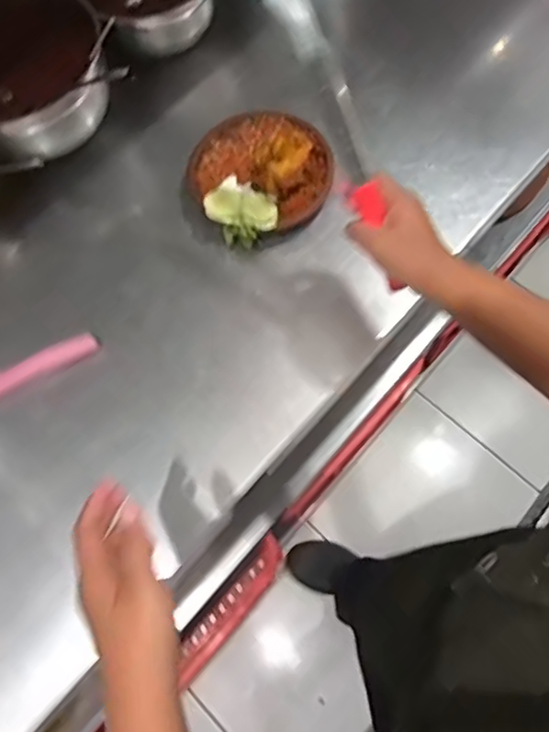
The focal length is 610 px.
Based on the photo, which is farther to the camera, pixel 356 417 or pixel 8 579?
pixel 356 417

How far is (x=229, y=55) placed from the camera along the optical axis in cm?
80.2

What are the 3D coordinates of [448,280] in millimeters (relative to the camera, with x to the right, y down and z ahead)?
(139, -69, 471)

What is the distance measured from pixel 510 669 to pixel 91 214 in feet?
2.529

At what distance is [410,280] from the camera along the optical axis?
0.490 meters

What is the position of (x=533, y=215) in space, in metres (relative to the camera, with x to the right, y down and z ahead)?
(0.465, -0.270, 1.039)

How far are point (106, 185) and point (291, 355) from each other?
1.381 feet

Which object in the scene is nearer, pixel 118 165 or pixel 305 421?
pixel 305 421

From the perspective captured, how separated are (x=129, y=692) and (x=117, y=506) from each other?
0.126 m

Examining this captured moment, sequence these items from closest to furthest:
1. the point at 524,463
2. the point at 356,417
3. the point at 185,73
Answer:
the point at 185,73
the point at 356,417
the point at 524,463

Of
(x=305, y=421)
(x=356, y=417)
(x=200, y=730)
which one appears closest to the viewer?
(x=305, y=421)

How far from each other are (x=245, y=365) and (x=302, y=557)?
0.816 metres

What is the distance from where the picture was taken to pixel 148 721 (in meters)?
0.352

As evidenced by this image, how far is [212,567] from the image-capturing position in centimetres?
86.8

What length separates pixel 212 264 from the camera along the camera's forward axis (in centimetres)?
67.6

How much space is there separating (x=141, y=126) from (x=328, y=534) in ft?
3.059

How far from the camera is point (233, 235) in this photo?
0.652 meters

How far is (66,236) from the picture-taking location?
0.842 meters

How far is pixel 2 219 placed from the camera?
782 millimetres

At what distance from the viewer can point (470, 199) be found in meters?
0.690

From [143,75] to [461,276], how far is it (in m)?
0.566

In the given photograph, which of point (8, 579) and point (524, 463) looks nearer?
point (8, 579)

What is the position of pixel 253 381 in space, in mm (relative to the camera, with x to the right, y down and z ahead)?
(-21, 14, 630)
